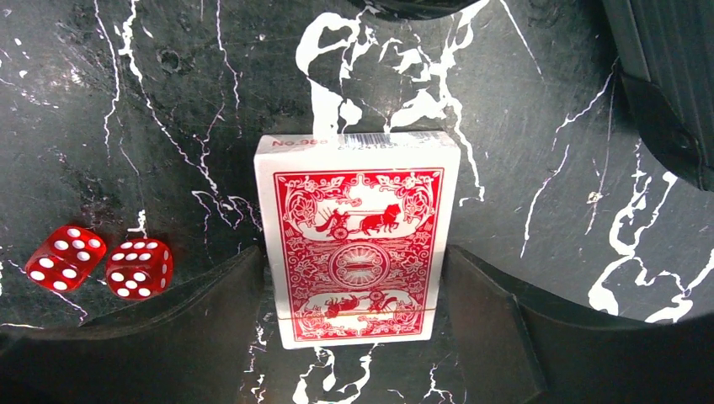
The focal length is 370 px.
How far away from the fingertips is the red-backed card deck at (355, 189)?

4.0 cm

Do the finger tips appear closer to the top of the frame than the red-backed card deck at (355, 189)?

no

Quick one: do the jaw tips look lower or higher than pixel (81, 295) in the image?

higher

